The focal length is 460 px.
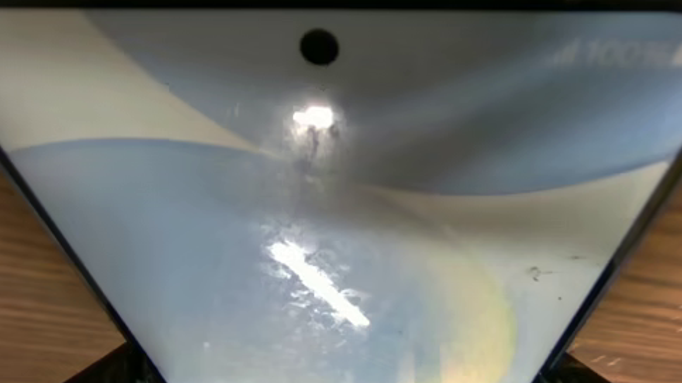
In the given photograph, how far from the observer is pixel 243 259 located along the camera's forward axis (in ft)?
0.233

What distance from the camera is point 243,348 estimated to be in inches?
3.33

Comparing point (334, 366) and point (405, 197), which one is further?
point (334, 366)

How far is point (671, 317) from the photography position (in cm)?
8.5

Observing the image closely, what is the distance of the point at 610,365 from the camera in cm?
10.0

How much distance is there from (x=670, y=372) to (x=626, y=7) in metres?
0.094

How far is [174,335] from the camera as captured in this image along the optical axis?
0.272ft

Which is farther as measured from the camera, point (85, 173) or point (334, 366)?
point (334, 366)

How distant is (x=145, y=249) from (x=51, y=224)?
1.4 centimetres

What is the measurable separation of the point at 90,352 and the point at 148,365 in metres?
0.027

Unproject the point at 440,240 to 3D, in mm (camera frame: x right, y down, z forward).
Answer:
(15, 7, 67)

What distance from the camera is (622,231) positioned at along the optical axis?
0.064 meters

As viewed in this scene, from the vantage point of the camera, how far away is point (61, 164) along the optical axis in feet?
0.201

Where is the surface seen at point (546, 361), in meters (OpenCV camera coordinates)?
(0.038, 0.031, 0.082)

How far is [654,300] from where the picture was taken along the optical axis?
8.1cm

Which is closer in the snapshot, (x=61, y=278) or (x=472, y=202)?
(x=472, y=202)

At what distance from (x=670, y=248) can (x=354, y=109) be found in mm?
57

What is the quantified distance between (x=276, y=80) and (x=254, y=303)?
4.0cm

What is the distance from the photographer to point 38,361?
0.107m

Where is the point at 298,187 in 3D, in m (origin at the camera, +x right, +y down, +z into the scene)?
(-0.006, 0.000, 0.062)
